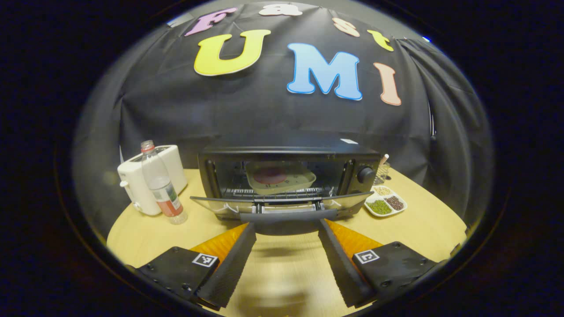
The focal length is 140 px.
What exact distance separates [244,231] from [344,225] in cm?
28.1

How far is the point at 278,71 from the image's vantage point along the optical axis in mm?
465

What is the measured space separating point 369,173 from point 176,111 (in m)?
0.724

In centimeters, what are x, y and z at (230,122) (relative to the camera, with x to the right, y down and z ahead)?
(-20.4, -17.4, 51.4)

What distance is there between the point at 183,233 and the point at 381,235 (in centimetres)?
49.3

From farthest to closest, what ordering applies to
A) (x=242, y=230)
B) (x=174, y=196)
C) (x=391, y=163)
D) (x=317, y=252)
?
1. (x=391, y=163)
2. (x=174, y=196)
3. (x=317, y=252)
4. (x=242, y=230)

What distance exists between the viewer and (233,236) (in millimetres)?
108

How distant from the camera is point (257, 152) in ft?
0.724

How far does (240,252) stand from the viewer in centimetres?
8.9

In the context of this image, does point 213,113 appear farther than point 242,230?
Yes

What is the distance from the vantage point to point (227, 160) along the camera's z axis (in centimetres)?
22.2

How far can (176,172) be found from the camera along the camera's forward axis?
0.374 m

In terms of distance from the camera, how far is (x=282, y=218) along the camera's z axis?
0.142 meters

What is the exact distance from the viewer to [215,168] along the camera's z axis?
9.35 inches

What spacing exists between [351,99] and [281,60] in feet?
1.204

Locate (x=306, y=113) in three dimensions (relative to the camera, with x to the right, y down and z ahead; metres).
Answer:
(0.100, -0.217, 0.534)

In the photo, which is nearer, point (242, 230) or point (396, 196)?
point (242, 230)

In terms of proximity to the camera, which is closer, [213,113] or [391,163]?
[213,113]

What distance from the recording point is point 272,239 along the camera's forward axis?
10.39 inches

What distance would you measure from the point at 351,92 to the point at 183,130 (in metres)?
0.775

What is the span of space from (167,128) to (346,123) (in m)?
0.814

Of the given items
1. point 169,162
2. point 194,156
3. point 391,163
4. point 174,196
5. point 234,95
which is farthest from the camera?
point 391,163

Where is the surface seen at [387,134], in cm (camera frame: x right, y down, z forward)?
(56.1, -16.5, 58.5)
